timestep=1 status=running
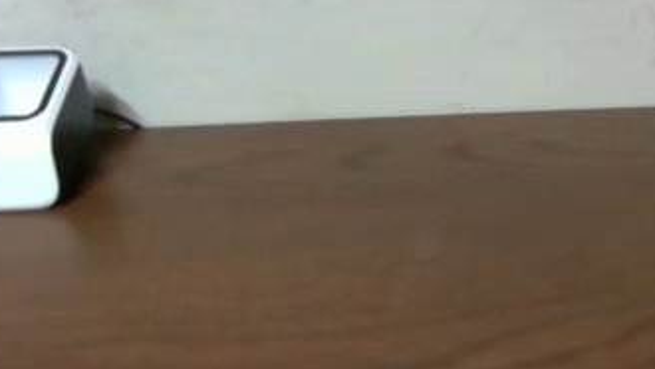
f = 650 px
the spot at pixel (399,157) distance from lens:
52.3 cm
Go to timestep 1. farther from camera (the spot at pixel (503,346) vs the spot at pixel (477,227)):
the spot at pixel (477,227)
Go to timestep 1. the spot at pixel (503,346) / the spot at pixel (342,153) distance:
25.1 cm
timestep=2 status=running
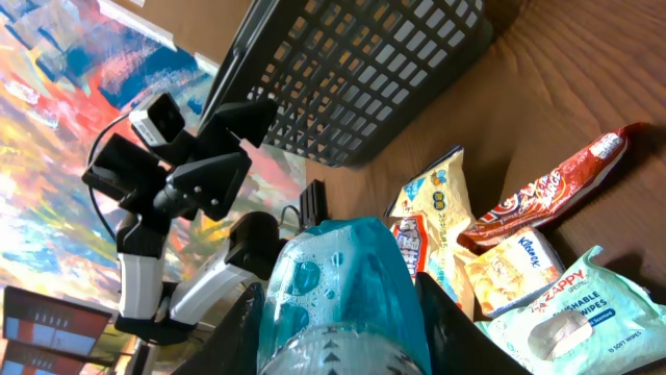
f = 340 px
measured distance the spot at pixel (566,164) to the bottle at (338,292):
27.8 cm
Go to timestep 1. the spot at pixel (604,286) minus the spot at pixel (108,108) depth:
-25.4 cm
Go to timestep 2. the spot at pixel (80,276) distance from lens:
140.4 cm
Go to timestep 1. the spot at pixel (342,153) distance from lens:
53.8 cm
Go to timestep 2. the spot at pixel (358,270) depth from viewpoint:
8.0 cm
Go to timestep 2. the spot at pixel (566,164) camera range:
27.3 cm
